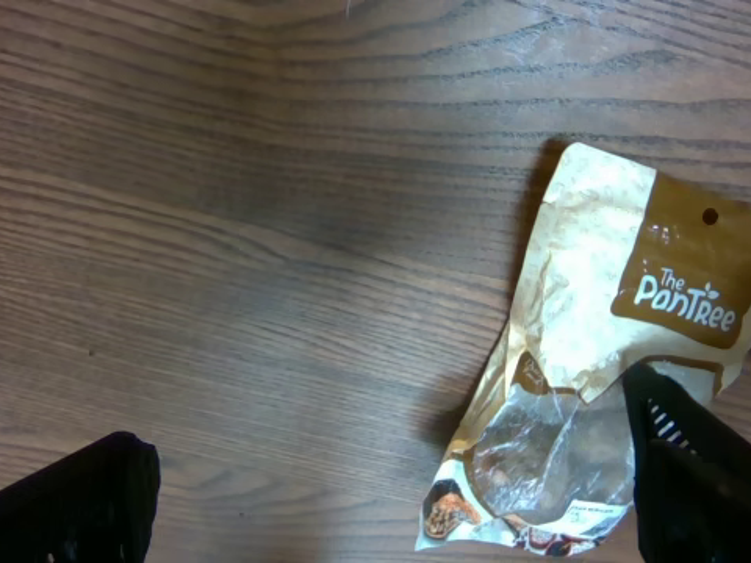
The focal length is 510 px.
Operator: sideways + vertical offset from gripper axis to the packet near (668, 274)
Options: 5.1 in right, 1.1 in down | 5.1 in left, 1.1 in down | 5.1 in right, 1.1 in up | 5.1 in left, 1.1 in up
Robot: 5.1 in right, 1.1 in down
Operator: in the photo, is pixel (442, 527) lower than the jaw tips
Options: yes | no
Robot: yes
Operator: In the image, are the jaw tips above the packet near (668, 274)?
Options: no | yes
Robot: no
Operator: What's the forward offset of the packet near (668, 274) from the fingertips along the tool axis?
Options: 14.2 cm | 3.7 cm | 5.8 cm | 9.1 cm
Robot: 14.2 cm
